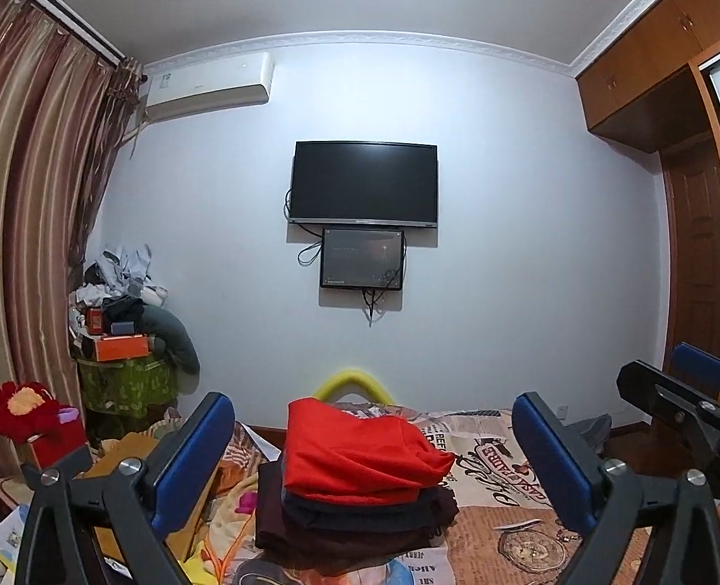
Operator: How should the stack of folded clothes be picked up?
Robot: Support it from underneath, keeping it level.
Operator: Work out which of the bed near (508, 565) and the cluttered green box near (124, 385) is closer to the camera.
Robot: the bed
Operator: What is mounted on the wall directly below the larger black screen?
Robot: A smaller dark screen is mounted directly below it.
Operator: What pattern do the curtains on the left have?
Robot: The curtains have vertical stripes.
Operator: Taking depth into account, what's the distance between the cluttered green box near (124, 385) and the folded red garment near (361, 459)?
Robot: around 1.36 m
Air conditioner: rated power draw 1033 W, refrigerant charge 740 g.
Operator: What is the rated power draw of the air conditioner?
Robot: 1033 W
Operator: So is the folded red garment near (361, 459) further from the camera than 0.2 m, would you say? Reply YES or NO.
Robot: YES
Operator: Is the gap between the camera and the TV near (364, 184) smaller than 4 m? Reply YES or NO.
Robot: YES
